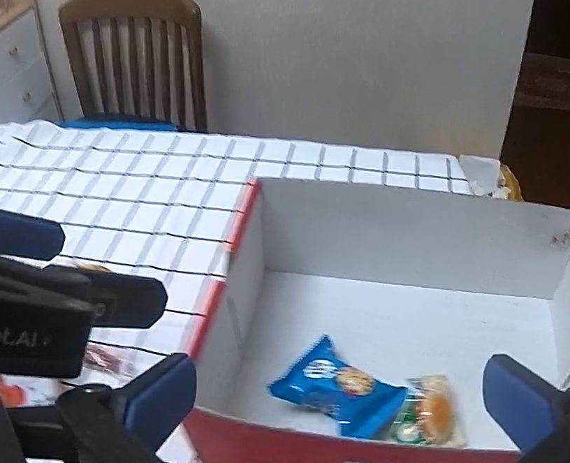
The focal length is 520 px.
- the wooden chair distance from lens: 122.6 cm
- point-to-point distance the spot at pixel (1, 367)–the spot at pixel (182, 126): 118.5 cm
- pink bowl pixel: not visible
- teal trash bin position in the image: can't see any teal trash bin
- the cloth at (130, 184) to the spot at pixel (468, 259) straight line: 37.5 cm
- blue cookie packet position in the image: (336, 386)
